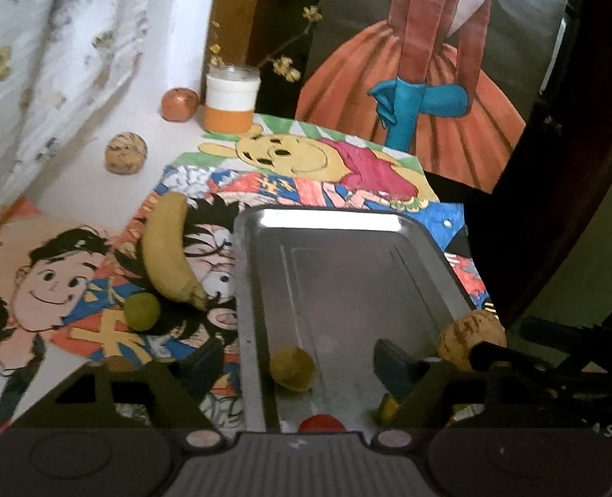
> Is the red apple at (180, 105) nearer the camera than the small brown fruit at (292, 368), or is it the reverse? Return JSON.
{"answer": "small brown fruit"}
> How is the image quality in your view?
Slightly soft and grainy, with dim, uneven light
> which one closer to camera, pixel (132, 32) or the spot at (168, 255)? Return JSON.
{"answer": "spot at (168, 255)"}
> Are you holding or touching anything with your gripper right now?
No, I don't appear to be holding anything, though the black gripper hides part of what's below it.
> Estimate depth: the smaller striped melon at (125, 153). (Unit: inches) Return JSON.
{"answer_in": 12.6}
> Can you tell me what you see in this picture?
I see a metal tray on a surface covered with colourful cartoon prints, with a banana and several round, fruit-like items in and around it, a candle-like orange and white jar behind, and a painting of a figure in an orange skirt at the back.
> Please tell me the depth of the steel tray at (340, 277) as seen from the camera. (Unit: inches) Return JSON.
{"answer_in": 11.1}
